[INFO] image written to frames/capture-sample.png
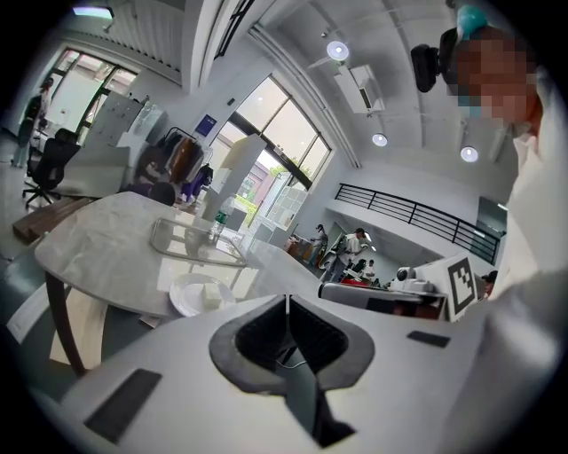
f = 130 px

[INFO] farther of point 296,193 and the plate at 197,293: point 296,193
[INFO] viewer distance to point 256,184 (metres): 3.82
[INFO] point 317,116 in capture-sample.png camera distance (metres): 3.34
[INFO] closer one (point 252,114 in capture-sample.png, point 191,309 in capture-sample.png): point 191,309 in capture-sample.png
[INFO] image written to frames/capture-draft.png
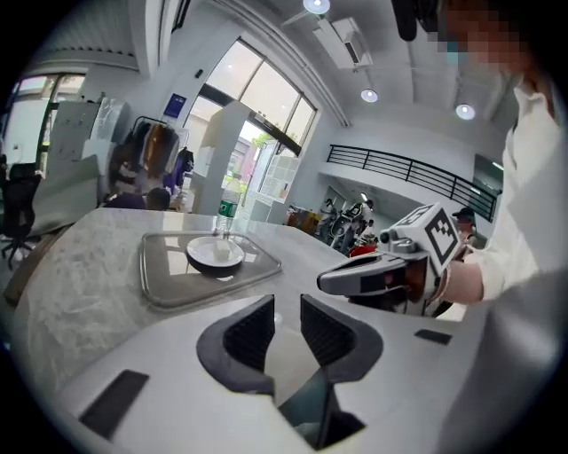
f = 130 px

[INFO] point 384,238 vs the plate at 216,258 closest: point 384,238
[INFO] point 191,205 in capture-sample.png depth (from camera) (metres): 2.32
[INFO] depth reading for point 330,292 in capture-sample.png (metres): 0.12
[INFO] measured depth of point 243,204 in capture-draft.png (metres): 3.49
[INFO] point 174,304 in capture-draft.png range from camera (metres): 0.15
